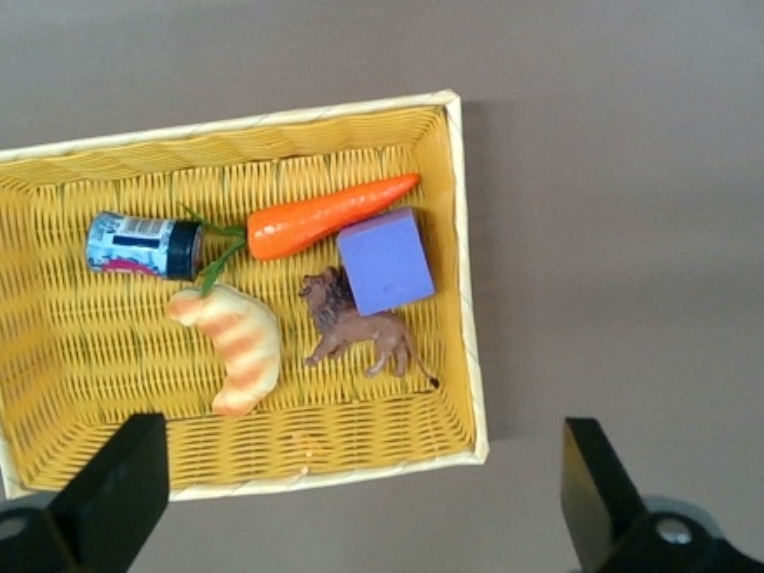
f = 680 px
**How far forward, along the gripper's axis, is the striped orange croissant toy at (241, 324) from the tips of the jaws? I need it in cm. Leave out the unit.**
36.0

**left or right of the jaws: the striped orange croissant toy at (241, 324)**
left

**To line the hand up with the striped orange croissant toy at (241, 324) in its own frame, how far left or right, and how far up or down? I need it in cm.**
left by 12.4, down by 9.1

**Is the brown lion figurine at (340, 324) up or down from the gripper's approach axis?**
down

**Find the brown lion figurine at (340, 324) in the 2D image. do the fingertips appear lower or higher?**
lower

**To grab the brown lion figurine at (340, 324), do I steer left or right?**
left

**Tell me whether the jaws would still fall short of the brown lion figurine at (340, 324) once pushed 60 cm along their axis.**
no

